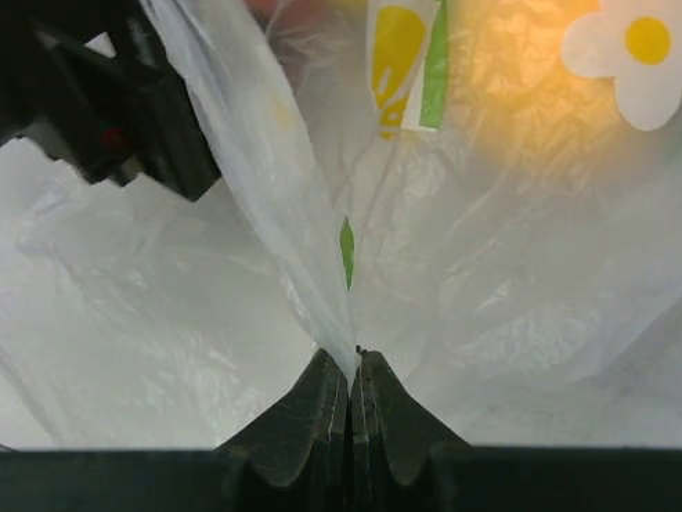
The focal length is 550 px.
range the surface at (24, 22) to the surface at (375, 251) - 148 mm.
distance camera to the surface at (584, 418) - 212 mm.
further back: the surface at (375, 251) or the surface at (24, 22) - The surface at (375, 251).
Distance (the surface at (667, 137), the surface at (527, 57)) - 60 mm.
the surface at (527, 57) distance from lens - 214 mm.
